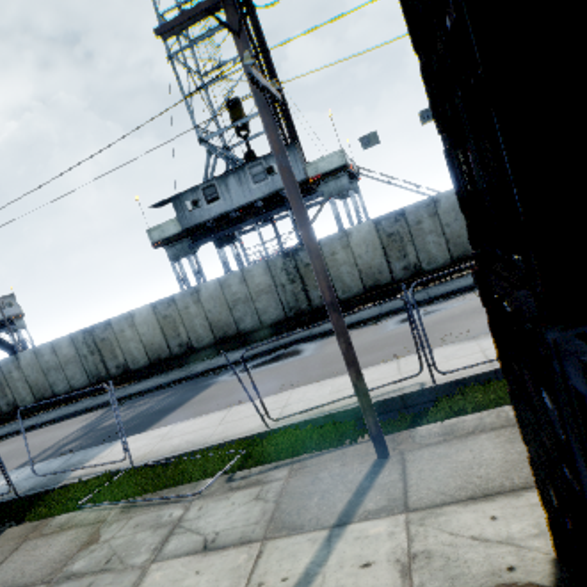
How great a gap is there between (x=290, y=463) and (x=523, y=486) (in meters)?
4.37

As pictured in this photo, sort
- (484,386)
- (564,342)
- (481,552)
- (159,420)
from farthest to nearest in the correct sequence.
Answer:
(159,420), (484,386), (481,552), (564,342)

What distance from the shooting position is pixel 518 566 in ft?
18.8

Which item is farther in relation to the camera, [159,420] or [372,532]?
[159,420]

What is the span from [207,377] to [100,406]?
6005mm

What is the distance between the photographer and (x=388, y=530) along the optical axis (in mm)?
7087

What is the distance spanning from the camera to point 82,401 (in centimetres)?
2778

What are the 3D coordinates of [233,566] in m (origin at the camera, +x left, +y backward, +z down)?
(0.81, -7.32, 3.76)

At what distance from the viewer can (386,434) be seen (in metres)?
10.7

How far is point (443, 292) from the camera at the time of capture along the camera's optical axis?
22340 mm

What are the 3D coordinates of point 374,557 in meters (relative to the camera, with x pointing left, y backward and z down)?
(-0.97, -6.59, 3.18)

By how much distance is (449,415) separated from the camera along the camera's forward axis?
10.3 meters

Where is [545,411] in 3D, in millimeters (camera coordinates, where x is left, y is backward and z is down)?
(-1678, -3988, 826)

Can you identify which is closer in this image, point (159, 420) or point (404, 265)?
point (159, 420)

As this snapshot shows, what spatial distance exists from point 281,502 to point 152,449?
6751mm

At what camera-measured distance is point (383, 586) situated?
6010 millimetres

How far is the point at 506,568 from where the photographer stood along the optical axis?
18.9ft

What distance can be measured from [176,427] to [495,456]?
998cm

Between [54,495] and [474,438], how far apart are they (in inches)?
401

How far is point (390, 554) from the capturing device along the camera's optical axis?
6.57 meters

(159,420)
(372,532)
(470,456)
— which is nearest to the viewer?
(372,532)

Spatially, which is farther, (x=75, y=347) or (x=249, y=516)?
(x=75, y=347)

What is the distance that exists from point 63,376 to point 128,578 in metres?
22.9
